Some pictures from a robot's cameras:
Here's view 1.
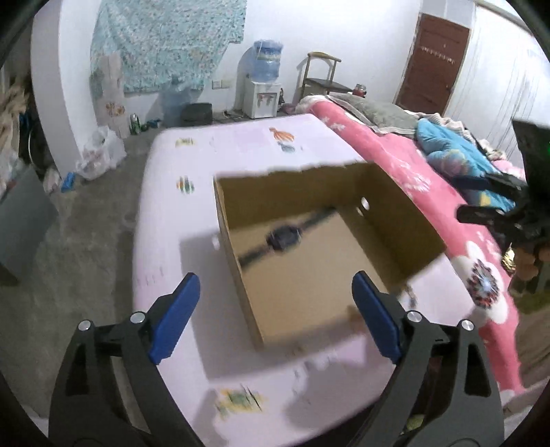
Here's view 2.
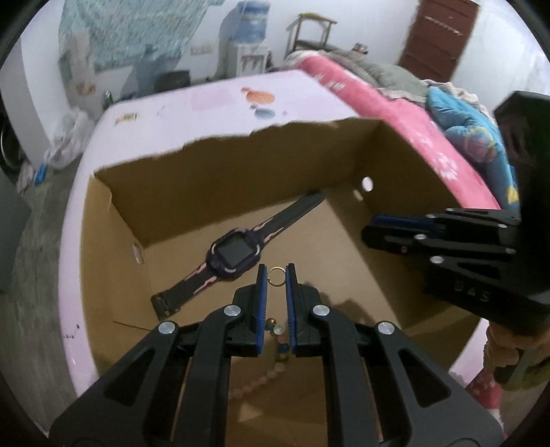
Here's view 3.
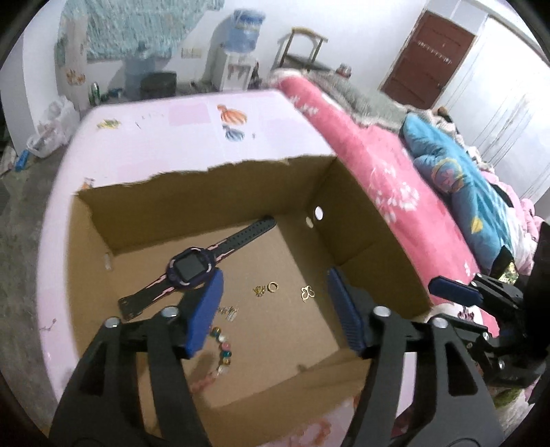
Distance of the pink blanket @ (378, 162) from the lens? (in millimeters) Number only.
445
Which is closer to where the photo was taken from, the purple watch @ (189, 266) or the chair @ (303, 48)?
purple watch
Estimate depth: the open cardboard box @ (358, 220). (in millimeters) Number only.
244
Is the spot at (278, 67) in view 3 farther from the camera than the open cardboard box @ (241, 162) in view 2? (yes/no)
yes
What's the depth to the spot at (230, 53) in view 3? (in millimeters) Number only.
1233
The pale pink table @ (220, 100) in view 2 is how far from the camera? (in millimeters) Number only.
391
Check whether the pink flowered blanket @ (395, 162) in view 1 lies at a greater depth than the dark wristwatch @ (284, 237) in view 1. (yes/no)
yes
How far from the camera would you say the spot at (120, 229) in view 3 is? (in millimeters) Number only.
180
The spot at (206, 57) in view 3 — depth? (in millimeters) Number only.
1338
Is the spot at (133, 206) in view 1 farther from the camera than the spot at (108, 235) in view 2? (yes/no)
yes
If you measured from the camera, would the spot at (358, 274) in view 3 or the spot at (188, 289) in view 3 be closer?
spot at (188, 289) in view 3
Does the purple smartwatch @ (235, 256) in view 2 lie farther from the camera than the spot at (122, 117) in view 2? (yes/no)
no
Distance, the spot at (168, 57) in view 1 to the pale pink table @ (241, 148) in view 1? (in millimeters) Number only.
1538
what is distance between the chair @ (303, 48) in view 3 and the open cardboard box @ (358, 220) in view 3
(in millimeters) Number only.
2095
